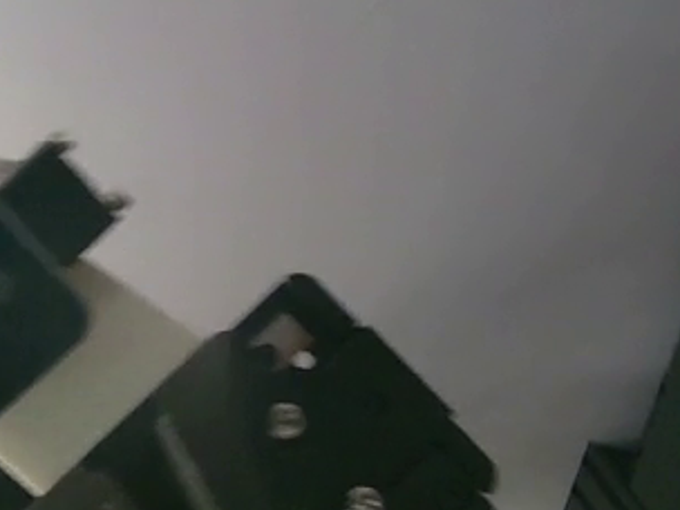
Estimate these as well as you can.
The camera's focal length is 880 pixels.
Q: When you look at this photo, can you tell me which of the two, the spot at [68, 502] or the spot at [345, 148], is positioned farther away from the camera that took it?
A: That would be the spot at [345, 148].
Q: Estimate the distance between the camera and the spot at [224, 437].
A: The camera is 15.2 centimetres from the spot at [224, 437].
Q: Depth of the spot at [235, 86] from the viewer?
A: The depth is 69.1 centimetres.
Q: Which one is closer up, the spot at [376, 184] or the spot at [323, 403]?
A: I'd say the spot at [323, 403].
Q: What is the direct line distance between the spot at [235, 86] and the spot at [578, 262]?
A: Roughly 32.0 centimetres.
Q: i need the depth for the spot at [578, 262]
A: 76.2 centimetres from the camera.
